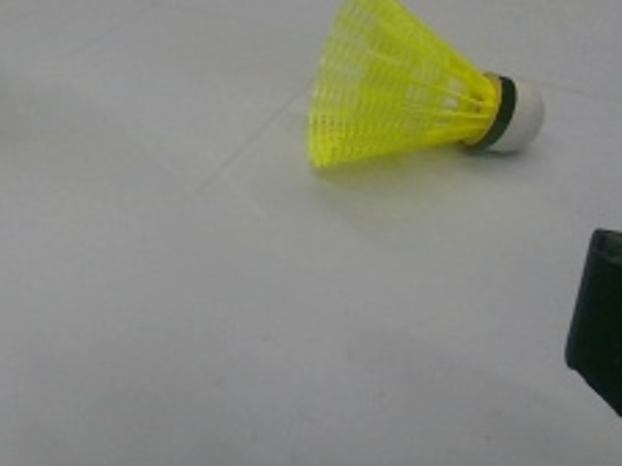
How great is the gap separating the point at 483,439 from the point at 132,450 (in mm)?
83

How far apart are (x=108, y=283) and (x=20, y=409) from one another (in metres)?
0.046

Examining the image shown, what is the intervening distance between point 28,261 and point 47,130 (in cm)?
7.9

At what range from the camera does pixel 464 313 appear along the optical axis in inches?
6.92

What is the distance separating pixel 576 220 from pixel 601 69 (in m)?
0.113

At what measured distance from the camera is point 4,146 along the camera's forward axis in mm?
225

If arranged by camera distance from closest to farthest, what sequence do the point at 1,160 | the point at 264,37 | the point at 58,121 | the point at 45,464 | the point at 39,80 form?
1. the point at 45,464
2. the point at 1,160
3. the point at 58,121
4. the point at 39,80
5. the point at 264,37

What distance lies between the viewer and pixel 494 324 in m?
0.174

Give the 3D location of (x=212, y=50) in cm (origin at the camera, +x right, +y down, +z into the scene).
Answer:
(-4.9, -9.0, 29.1)

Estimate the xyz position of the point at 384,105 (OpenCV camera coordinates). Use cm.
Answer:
(2.4, -4.2, 20.2)

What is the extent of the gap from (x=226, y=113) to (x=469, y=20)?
0.152 m

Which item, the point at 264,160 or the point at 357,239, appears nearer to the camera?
the point at 357,239

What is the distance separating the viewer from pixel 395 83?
0.199m

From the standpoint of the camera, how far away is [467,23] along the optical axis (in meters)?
0.320

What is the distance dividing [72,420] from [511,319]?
0.121 meters

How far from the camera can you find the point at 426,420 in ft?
0.492

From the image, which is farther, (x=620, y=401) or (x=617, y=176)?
(x=617, y=176)

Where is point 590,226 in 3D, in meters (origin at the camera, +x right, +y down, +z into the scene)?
(0.090, -0.002, 0.208)

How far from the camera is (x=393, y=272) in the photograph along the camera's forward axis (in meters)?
0.186

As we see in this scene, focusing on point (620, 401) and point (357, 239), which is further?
point (357, 239)

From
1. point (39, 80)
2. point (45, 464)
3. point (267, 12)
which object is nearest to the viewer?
point (45, 464)

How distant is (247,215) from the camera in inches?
7.95

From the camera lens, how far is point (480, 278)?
0.187 meters
